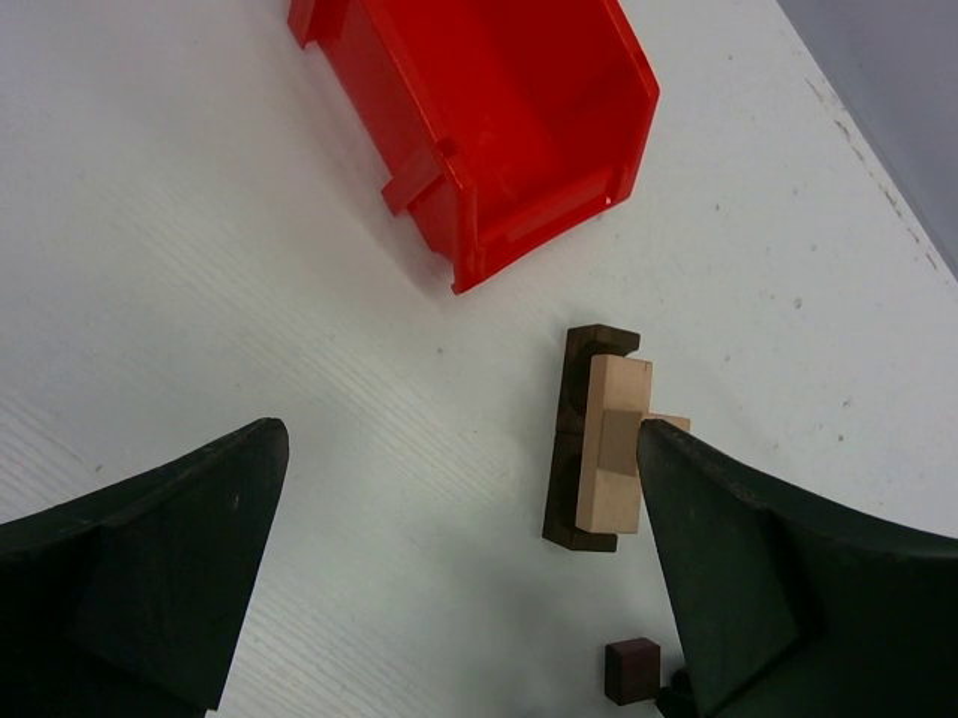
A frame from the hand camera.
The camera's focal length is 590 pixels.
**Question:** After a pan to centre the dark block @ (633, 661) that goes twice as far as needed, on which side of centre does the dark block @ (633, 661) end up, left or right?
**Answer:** left

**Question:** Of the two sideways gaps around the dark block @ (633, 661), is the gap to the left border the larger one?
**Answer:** yes

